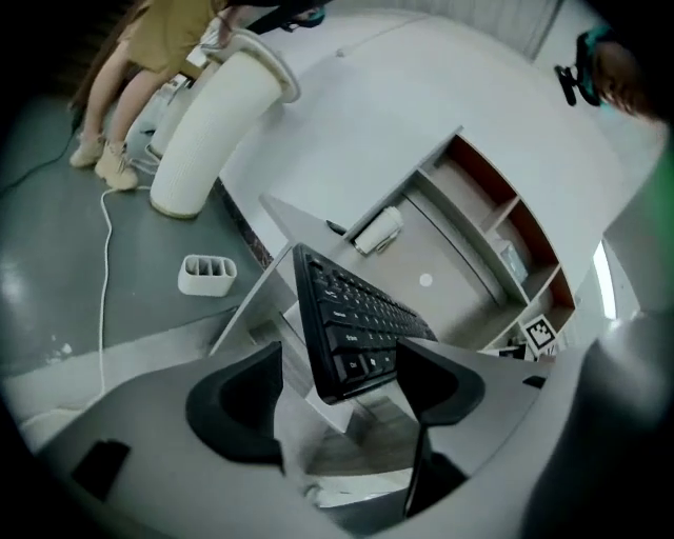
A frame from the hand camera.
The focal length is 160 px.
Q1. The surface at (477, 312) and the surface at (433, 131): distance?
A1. 0.772 metres.

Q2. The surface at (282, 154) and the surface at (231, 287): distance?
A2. 0.709 metres.

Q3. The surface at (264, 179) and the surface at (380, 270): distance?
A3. 0.759 metres.

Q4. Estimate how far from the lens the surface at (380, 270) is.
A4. 0.612 metres.

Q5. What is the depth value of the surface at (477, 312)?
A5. 0.499 metres.

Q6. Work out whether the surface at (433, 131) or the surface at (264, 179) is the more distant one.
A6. The surface at (264, 179).

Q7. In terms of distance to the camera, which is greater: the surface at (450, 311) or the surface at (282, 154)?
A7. The surface at (282, 154).

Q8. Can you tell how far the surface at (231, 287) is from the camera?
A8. 0.569 metres.

